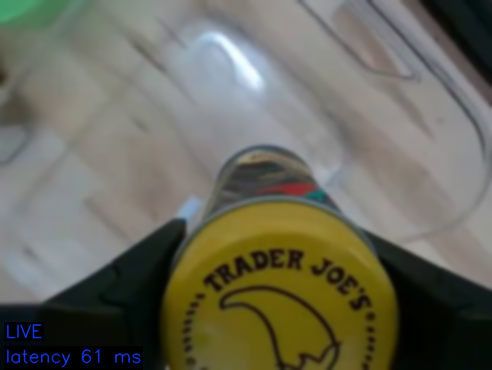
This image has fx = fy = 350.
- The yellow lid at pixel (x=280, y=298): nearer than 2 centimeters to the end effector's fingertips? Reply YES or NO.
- NO.
